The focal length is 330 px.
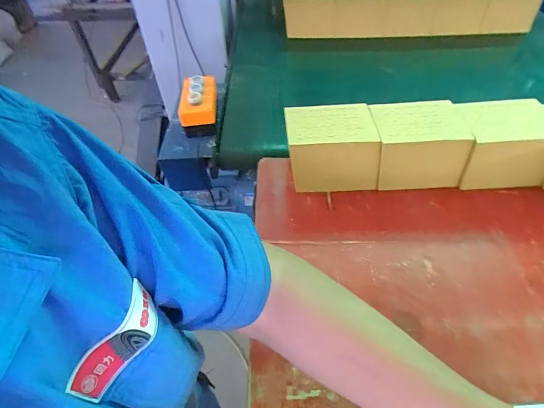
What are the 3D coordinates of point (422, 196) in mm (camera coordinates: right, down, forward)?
(292, -15, 638)

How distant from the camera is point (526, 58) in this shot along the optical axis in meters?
1.017

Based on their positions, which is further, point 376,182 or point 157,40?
point 157,40

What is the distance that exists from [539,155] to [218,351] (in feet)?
3.803

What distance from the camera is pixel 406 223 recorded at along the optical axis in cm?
59.2

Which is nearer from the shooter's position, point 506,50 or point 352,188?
point 352,188

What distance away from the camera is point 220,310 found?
0.248 metres

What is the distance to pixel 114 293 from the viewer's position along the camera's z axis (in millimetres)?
185

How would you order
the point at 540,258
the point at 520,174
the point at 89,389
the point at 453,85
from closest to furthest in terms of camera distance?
the point at 89,389
the point at 540,258
the point at 520,174
the point at 453,85

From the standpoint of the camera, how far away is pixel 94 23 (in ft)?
5.796

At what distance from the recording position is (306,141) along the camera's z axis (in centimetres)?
57.3

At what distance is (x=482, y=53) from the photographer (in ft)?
3.375

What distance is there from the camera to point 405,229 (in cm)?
58.4

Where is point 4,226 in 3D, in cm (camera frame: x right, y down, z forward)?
(-12.7, 1.1, 15.6)

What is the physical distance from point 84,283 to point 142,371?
0.074 meters

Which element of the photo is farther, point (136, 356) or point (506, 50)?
point (506, 50)

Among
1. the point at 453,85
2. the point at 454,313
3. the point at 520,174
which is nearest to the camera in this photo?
the point at 454,313

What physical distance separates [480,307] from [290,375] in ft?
0.990

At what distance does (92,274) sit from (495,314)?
21.25 inches

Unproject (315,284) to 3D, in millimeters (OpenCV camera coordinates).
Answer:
(38, 69, 283)

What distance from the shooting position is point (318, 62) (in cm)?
100.2

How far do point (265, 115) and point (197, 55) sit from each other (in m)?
0.479

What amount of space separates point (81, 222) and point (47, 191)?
0.022 metres
